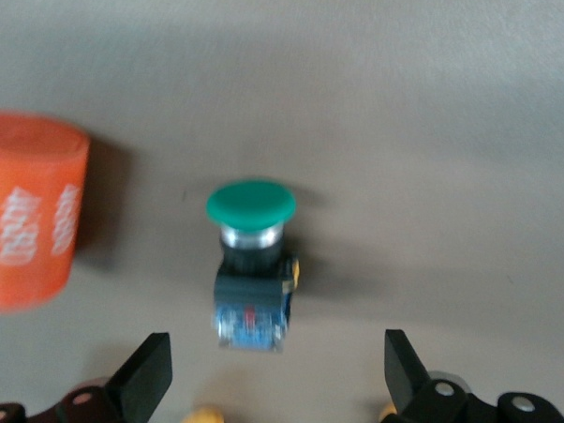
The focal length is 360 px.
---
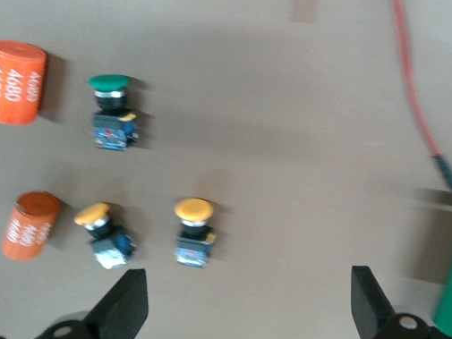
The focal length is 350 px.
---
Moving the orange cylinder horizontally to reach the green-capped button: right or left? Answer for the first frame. Right
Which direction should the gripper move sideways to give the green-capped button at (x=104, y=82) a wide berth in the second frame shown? Right
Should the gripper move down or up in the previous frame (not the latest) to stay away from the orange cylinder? Down
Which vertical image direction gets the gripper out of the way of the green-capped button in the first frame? Down
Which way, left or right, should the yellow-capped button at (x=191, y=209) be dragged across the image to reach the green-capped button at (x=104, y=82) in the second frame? Left
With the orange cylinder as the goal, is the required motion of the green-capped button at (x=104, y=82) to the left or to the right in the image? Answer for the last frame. Left
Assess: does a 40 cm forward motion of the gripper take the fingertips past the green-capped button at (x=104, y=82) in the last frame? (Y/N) Y
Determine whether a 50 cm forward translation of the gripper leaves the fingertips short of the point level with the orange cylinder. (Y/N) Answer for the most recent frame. N
